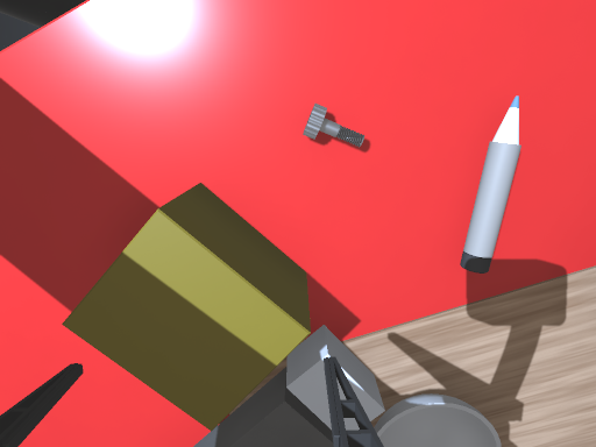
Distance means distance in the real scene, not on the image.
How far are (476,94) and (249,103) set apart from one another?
0.448 ft

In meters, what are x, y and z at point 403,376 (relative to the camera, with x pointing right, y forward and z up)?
(0.076, 0.279, -0.110)

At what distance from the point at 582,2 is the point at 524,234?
13.8 centimetres

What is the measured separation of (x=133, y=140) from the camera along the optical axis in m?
0.239

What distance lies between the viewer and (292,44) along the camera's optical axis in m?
0.226

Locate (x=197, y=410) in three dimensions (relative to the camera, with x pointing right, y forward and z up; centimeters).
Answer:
(-5.0, 19.4, -9.3)

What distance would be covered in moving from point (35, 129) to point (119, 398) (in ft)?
0.636

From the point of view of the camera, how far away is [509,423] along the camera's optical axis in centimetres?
29.0

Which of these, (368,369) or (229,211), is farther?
(368,369)

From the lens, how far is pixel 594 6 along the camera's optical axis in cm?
22.2

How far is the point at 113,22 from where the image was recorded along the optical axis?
0.731 feet

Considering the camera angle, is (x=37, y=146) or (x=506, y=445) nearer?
(x=37, y=146)

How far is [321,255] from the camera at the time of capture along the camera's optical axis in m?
0.258

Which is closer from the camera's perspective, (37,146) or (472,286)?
(37,146)

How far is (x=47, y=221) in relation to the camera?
0.252 m

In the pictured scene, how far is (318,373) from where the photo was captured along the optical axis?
23.7 centimetres

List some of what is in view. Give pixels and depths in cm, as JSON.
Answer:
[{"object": "bowl", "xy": [435, 424], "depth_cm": 28.5}, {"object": "bolt", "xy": [330, 127], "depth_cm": 22.5}, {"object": "block", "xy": [313, 381], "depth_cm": 23.9}, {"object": "box", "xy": [197, 306], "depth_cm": 18.0}, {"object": "marker", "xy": [492, 193], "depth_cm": 23.2}]

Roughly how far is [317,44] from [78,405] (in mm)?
300
